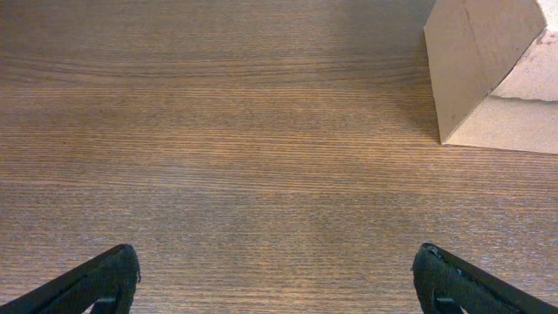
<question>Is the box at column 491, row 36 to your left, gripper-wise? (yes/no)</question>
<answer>No.</answer>
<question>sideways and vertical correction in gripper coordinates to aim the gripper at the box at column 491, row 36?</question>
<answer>You'd move 122 mm right and 64 mm up.</answer>
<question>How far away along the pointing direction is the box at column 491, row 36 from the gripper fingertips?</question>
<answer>104 mm ahead.</answer>
